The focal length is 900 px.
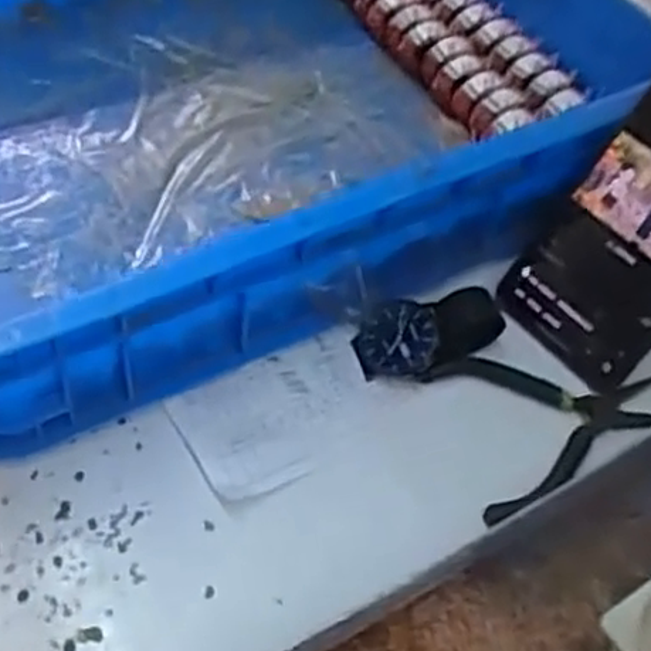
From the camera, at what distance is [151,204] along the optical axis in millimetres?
506

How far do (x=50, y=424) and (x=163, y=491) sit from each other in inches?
2.39

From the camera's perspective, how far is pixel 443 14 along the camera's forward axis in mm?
583

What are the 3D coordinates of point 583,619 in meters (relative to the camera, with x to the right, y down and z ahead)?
(0.107, 0.122, 0.410)

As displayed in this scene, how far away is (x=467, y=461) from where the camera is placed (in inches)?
17.42

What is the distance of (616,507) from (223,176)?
26.8cm

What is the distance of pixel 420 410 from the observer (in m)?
0.457

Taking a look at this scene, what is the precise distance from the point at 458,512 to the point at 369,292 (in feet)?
0.378

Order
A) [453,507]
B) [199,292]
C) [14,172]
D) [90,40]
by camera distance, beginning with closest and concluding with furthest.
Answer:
[199,292] → [453,507] → [14,172] → [90,40]

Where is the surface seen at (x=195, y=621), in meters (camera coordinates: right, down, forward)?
(-0.056, 0.125, 0.394)

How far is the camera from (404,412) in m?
0.457

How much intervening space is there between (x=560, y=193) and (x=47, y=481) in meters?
0.301

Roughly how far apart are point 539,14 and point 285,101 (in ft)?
0.537

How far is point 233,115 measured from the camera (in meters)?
0.553

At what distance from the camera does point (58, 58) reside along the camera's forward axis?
56.6 cm

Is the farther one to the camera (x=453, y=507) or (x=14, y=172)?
(x=14, y=172)

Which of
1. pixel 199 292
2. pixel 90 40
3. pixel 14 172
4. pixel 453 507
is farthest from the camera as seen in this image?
pixel 90 40

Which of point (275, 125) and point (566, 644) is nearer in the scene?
point (566, 644)

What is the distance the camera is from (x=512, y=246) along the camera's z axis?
1.679 feet

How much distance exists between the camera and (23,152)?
1.697 feet

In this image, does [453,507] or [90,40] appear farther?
[90,40]

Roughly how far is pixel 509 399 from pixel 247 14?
0.318 m

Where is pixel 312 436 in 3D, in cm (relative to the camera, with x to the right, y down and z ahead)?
(-0.7, 5.3, 44.6)
